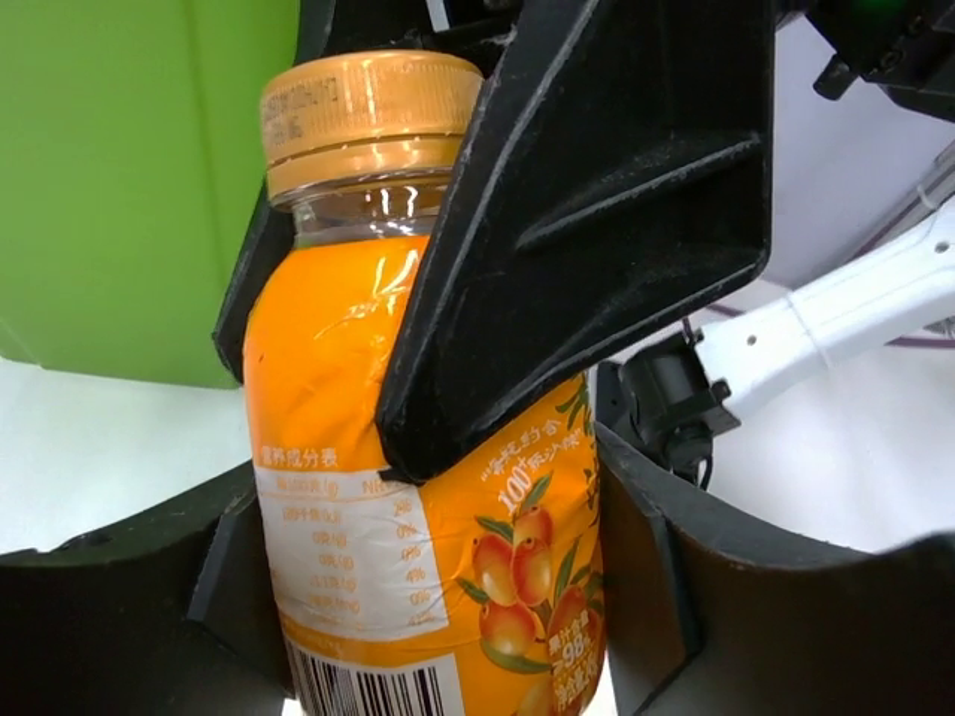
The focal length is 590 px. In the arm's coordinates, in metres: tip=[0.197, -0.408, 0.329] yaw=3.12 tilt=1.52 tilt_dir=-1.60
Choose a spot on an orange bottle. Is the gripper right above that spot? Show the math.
Orange bottle: at (445, 597)
Going straight down, the gripper lands at: (458, 430)
Error right in the picture ≈ -0.008 m
Error up in the picture ≈ -0.052 m
Picture right, in the arm's axes = (cos(yaw), sin(yaw)) = (cos(3.12), sin(3.12)) = (-1.000, 0.022)
Picture up, in the arm's axes = (-sin(yaw), cos(yaw)) = (-0.022, -1.000)
Move = error right × picture right + error up × picture up = -0.008 × (-1.000, 0.022) + (-0.052) × (-0.022, -1.000) = (0.009, 0.052) m
New position = tip + move = (0.197, -0.408) + (0.009, 0.052) = (0.206, -0.356) m
Length of the move = √(0.009² + 0.052²) = 0.053 m
Lined up (within 0.02 m)? 0.053 ≥ 0.02, so no
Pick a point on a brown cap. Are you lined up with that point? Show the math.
Brown cap: at (385, 111)
Going straight down, the gripper lands at: (458, 430)
Error right in the picture ≈ -0.027 m
Error up in the picture ≈ 0.008 m
Picture right, in the arm's axes = (cos(yaw), sin(yaw)) = (cos(3.12), sin(3.12)) = (-1.000, 0.022)
Picture up, in the arm's axes = (-sin(yaw), cos(yaw)) = (-0.022, -1.000)
Move = error right × picture right + error up × picture up = -0.027 × (-1.000, 0.022) + 0.008 × (-0.022, -1.000) = (0.027, -0.009) m
New position = tip + move = (0.197, -0.408) + (0.027, -0.009) = (0.224, -0.417) m
Length of the move = √(0.027² + (-0.009)²) = 0.028 m
Lined up (within 0.02 m)? 0.028 ≥ 0.02, so no
